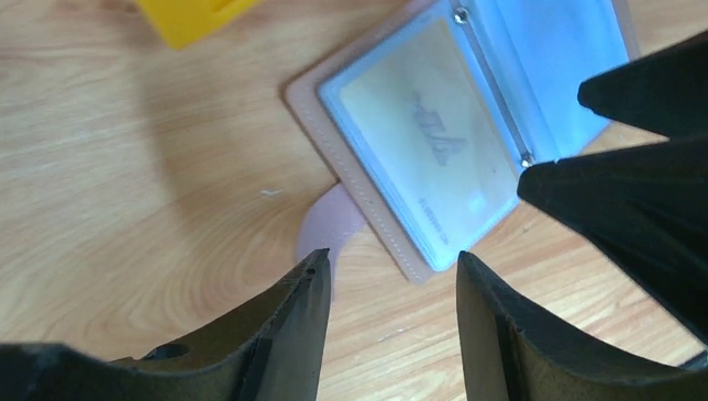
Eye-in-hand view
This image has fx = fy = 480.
Let me know the depth of pixel (566,92). Answer in a sentence.
Answer:
Its depth is about 8.2in.
Let me know the depth of pixel (321,104). Answer in a sentence.
Answer:
Its depth is about 7.1in.
Let me know the depth of pixel (380,218). Answer in a sentence.
Answer:
Its depth is about 7.8in.
Let me know the depth of pixel (19,10). Answer in a sentence.
Answer:
Its depth is about 5.7in.
Let me know the depth of pixel (607,266). Answer in a sentence.
Answer:
Its depth is about 10.2in.
Let me know the depth of pixel (235,23). Answer in a sentence.
Answer:
Its depth is about 6.5in.
the depth at pixel (286,263)? Tell me briefly.
Answer:
Roughly 7.5in.
